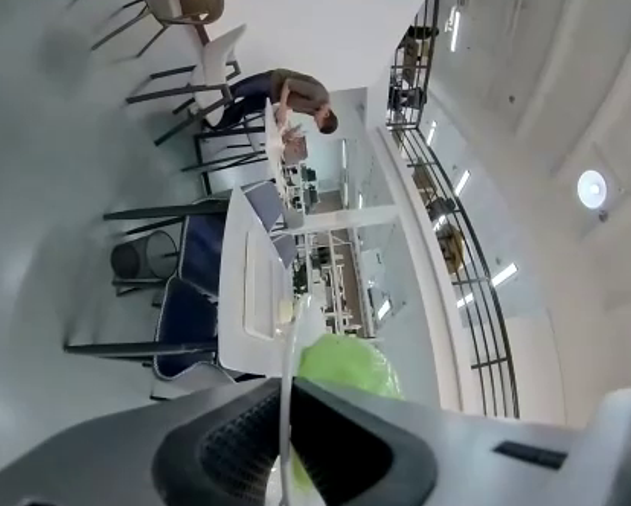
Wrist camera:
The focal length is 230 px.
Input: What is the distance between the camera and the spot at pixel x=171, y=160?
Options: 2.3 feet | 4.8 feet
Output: 4.8 feet
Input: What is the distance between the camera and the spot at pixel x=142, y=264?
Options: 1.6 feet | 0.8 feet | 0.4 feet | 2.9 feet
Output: 2.9 feet
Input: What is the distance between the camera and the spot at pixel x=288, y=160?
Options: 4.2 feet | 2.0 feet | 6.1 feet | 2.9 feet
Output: 6.1 feet
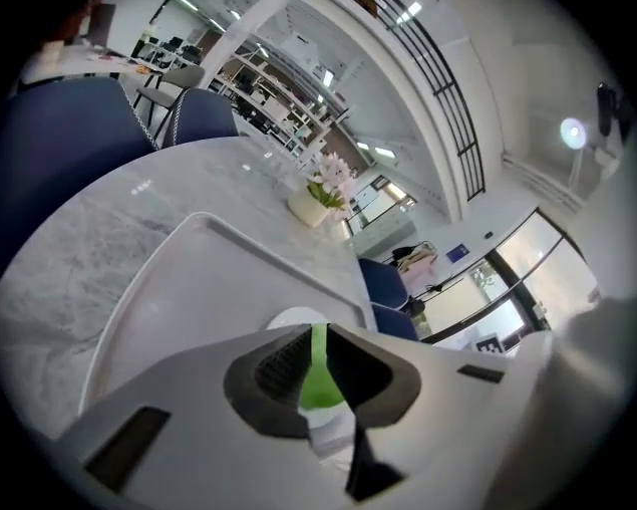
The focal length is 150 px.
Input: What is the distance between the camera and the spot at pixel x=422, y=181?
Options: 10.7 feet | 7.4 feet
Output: 10.7 feet
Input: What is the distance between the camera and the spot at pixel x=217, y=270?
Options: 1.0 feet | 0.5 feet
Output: 0.5 feet
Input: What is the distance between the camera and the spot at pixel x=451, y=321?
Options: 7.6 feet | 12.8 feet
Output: 7.6 feet
